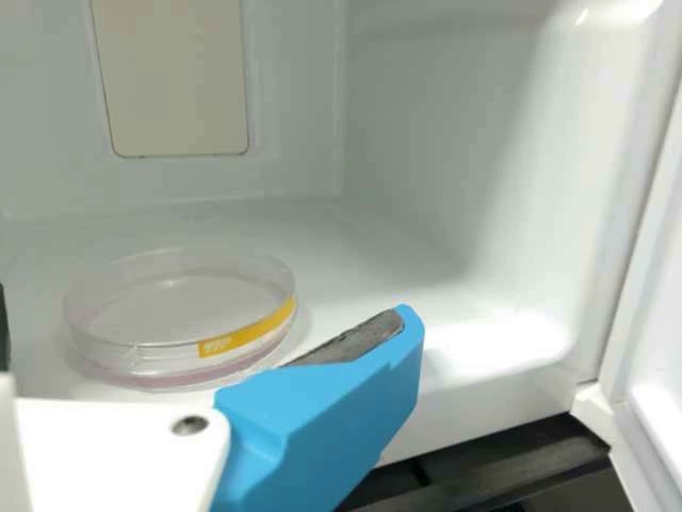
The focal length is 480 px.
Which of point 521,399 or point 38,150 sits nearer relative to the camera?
point 521,399

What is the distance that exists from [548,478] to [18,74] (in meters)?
0.405

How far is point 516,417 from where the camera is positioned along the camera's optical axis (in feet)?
0.667

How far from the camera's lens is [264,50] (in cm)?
37.4

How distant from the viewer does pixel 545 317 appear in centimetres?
21.3

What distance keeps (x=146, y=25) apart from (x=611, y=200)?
329mm

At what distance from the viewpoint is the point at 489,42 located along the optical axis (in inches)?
9.10

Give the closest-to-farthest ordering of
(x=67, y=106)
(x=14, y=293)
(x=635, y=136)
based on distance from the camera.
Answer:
(x=635, y=136), (x=14, y=293), (x=67, y=106)

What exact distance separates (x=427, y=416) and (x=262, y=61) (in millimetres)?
300

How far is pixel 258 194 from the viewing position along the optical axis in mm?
415

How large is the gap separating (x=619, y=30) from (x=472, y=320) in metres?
0.129

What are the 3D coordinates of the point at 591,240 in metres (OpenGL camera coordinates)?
(0.097, 0.006, -0.187)

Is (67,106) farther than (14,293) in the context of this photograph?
Yes

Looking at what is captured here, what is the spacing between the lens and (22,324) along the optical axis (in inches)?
8.79

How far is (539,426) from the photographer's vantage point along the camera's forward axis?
0.216 metres

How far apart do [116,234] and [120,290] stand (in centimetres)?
12.2

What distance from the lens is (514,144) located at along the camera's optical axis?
0.223m

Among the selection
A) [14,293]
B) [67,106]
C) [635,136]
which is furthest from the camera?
[67,106]

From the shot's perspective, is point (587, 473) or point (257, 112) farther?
point (257, 112)

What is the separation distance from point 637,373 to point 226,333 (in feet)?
0.511

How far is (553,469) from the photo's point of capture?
0.198m

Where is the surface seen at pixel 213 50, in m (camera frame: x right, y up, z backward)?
(-0.096, 0.155, -0.365)

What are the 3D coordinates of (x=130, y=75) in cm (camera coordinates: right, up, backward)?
(-15.6, 13.3, -35.9)
